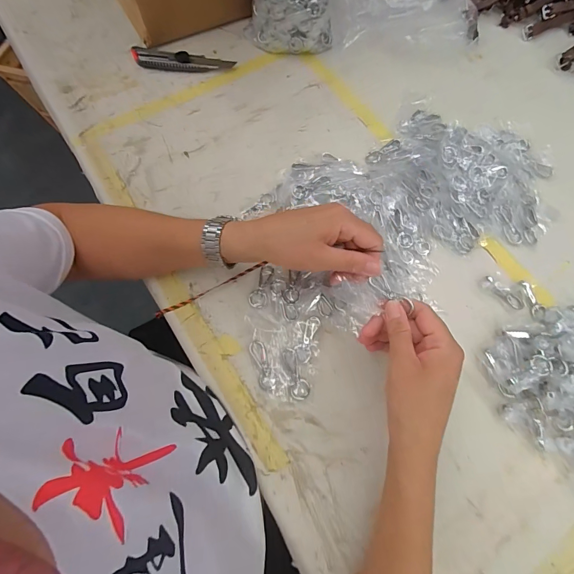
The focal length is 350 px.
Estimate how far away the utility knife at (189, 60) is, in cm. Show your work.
Edge pixels: (132, 56), (235, 66)
True size parallel to the image plane ≈ 17.5 cm
Apparent size = √((235 − 132)² + (66 − 56)²) = 103 px
Depth = focal length × true size ÷ apparent size = 350 × 17.5 ÷ 103 = 59.5 cm
